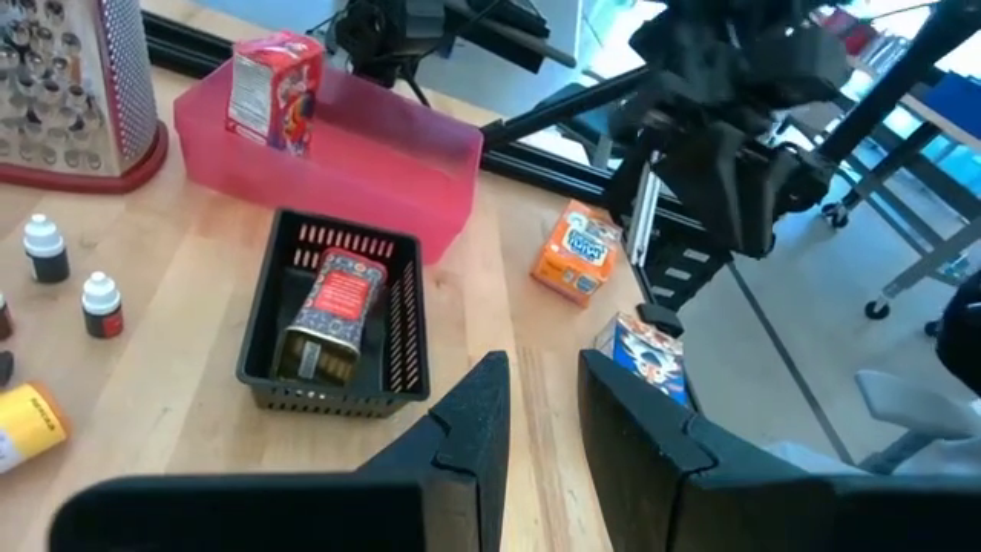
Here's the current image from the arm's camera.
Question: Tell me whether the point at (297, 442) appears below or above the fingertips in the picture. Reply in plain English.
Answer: In the picture, the point at (297, 442) is below the fingertips.

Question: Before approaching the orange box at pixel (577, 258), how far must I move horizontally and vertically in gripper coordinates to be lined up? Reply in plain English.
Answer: To line the gripper up with the orange box at pixel (577, 258) in its own frame, it should move 7.3 cm right and 9.6 cm down.

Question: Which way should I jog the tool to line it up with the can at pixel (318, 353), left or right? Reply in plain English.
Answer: With the gripper as reference, the can at pixel (318, 353) sits to the left.

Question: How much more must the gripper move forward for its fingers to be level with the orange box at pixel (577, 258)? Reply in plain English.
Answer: The forward distance from the fingertips along the gripper's pointing direction to the orange box at pixel (577, 258) is 39.0 cm.

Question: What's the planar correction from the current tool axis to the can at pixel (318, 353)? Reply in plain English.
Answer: The sideways and vertical offset from the gripper's axis to the can at pixel (318, 353) is 11.9 cm left and 9.0 cm down.

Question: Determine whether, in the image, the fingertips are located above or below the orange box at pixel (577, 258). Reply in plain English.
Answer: The fingertips appear below the orange box at pixel (577, 258) in the image.

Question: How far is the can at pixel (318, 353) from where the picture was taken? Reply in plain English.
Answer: The distance between the camera and the can at pixel (318, 353) comes out to 30.4 cm.

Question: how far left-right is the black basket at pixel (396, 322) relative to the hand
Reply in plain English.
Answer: To line the gripper up with the black basket at pixel (396, 322), it needs to move 8.7 cm left.

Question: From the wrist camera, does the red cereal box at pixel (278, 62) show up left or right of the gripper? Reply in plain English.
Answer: The red cereal box at pixel (278, 62) is positioned to the gripper's left.

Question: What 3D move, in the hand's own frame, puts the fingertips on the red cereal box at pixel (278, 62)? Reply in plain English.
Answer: In the end effector's frame, the offset from the fingertips to the red cereal box at pixel (278, 62) is 18.0 cm left, 8.5 cm up and 32.0 cm forward.

